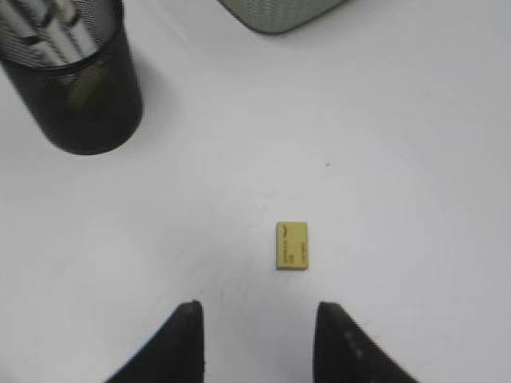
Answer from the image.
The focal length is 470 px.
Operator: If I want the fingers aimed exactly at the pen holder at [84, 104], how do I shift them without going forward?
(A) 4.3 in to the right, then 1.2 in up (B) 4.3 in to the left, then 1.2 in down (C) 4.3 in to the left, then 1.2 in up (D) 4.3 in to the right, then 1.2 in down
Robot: (C) 4.3 in to the left, then 1.2 in up
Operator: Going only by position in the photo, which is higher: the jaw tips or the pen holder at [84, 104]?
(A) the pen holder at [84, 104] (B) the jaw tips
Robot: (A) the pen holder at [84, 104]
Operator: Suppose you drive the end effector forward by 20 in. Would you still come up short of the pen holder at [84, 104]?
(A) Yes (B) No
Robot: (B) No
